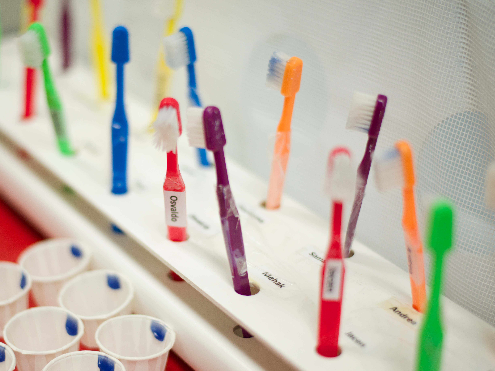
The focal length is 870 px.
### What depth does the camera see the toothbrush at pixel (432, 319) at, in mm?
Around 414 mm.

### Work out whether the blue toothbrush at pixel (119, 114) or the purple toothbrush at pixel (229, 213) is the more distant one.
The blue toothbrush.

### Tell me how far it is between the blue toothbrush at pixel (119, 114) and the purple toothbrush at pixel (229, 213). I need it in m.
The distance is about 0.133 m.

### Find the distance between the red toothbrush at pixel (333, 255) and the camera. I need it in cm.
I'd say 44.3 cm.

